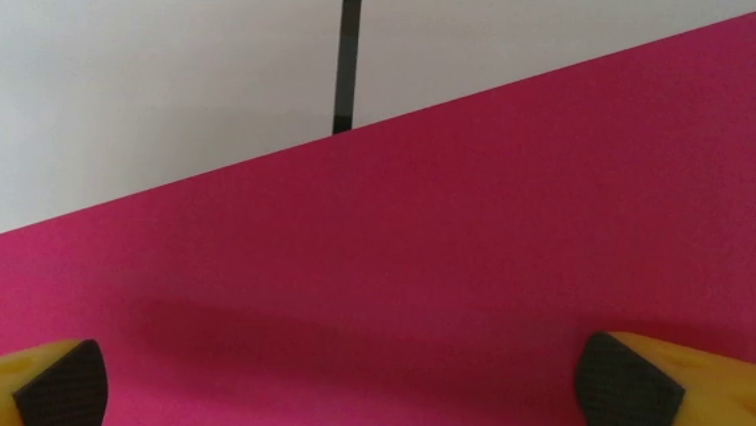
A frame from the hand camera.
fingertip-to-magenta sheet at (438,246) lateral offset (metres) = right 0.018
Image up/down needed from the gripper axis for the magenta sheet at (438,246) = up
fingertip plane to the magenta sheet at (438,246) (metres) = 0.015
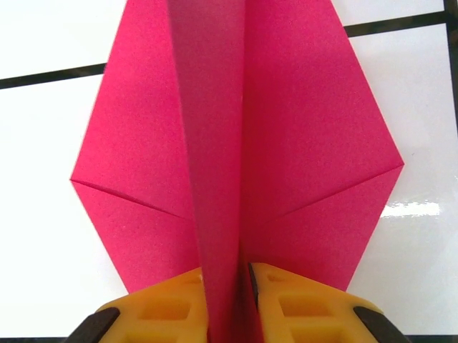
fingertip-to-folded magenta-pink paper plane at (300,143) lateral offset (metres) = right 0.020
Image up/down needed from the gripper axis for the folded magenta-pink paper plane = up
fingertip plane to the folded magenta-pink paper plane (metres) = 0.016
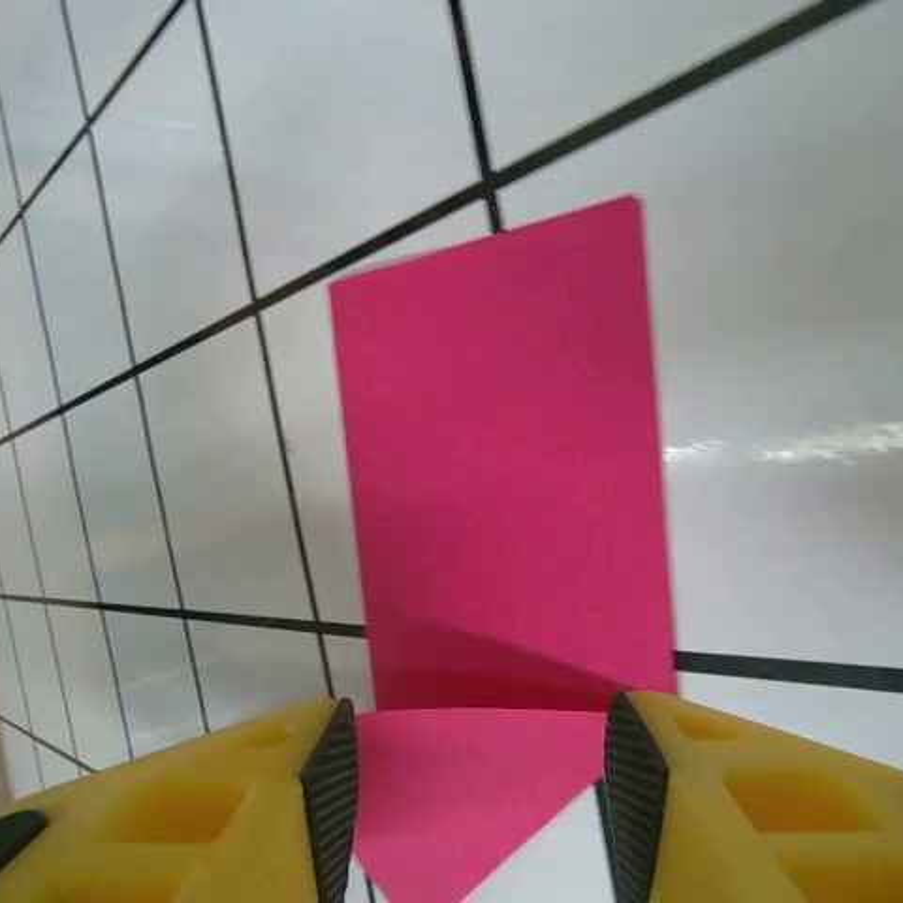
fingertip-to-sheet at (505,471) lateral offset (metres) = right 0.006
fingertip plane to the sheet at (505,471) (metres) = 0.078
